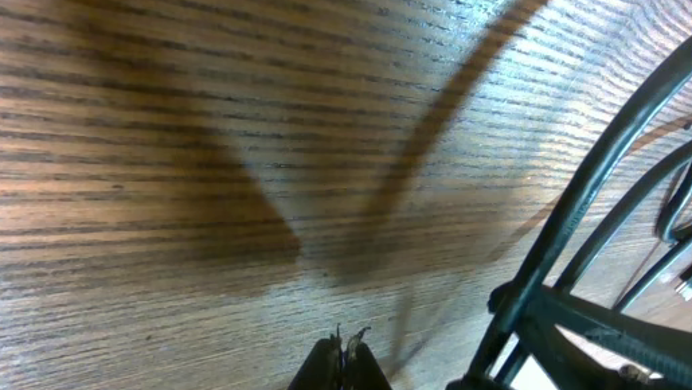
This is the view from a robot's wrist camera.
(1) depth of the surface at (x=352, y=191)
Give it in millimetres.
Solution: 90 mm.
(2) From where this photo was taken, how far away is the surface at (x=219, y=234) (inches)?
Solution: 3.1 in.
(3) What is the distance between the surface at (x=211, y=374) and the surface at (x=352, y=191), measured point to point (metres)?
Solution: 0.058 m.
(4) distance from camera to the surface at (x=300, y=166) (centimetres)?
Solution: 7.9 cm.
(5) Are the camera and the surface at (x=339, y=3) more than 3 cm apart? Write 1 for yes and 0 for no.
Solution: 1
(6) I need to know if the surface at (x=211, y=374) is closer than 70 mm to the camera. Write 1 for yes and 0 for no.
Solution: 0
